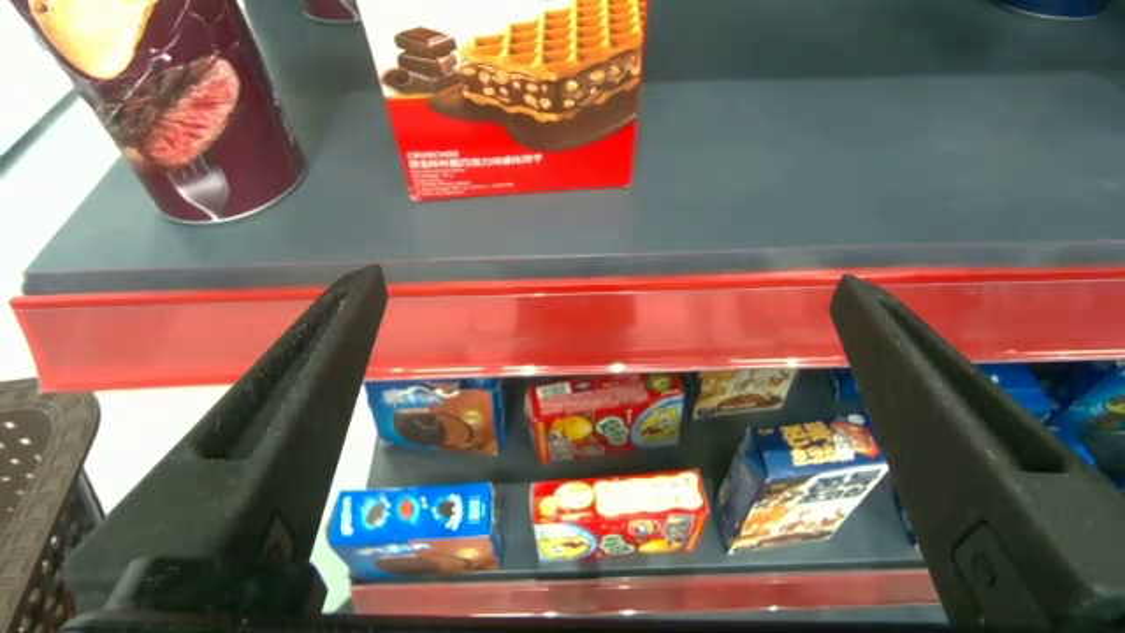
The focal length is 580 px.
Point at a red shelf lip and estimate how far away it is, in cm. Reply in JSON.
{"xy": [732, 319], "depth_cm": 22.9}
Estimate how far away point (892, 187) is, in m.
0.248
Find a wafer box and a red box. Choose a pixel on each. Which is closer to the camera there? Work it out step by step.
Wafer box: at (510, 76), depth ≈ 21.1 cm
Red box: at (610, 516), depth ≈ 47.5 cm
Comparison: 21.1 < 47.5
Answer: wafer box
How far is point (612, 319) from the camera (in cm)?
22.8
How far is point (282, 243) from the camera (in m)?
0.233
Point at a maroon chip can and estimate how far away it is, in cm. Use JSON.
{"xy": [159, 58], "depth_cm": 19.8}
